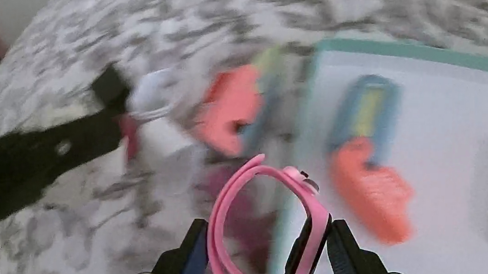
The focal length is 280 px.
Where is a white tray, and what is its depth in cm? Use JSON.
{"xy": [469, 111], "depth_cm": 18.3}
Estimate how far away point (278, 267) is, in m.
0.151
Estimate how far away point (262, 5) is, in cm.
28.7
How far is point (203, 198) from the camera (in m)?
0.205
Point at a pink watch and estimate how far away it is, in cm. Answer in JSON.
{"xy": [302, 260], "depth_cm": 10.4}
